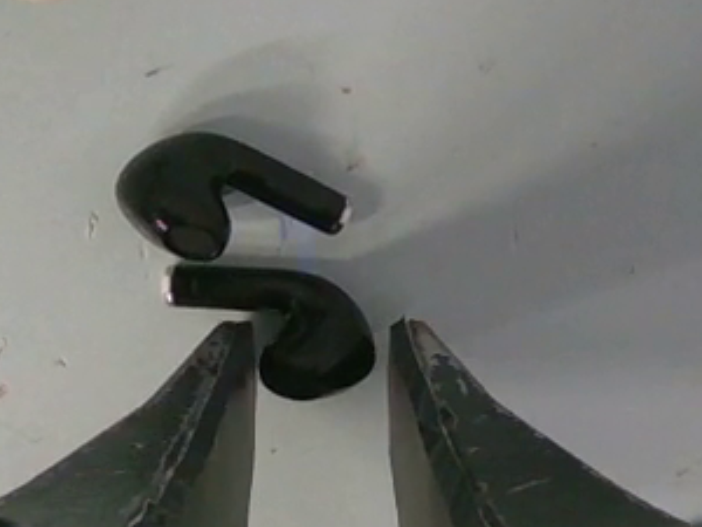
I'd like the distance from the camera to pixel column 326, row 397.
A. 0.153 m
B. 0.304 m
A
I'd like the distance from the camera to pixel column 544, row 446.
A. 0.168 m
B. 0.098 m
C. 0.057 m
B
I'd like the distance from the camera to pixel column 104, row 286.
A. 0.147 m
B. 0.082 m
A
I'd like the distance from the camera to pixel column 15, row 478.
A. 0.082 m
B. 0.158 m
B
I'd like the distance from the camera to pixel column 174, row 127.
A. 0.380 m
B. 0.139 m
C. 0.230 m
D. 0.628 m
B
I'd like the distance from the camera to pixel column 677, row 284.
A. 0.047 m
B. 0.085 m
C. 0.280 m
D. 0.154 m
D
